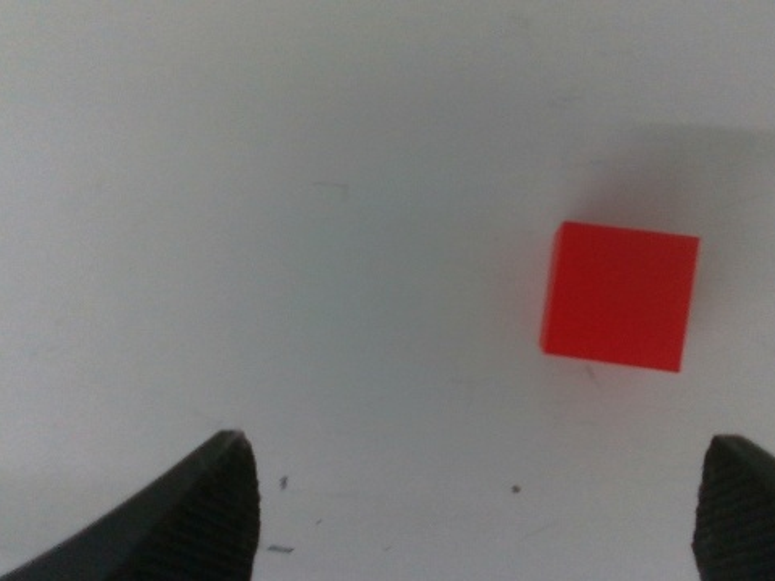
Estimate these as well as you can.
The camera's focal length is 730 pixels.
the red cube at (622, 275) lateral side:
Right.
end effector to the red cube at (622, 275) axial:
14.9 centimeters.
